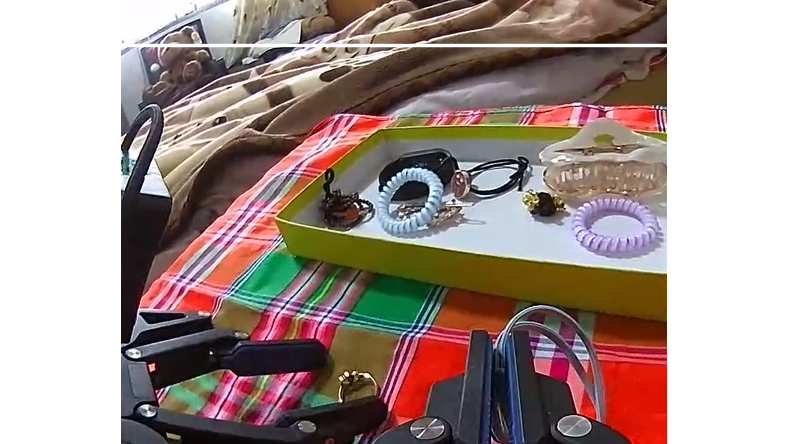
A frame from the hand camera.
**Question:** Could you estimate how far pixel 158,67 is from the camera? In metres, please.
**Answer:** Estimated at 2.072 meters.

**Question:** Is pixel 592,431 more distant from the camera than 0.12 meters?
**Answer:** Nope.

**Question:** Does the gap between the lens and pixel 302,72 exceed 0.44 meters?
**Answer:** Yep.

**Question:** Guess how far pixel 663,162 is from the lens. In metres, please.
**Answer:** Looks like 0.236 meters.

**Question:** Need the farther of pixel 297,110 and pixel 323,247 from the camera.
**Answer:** That would be pixel 297,110.

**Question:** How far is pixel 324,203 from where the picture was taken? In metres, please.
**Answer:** Estimated at 0.326 meters.

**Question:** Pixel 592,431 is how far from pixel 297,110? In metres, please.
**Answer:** The distance is about 0.648 meters.

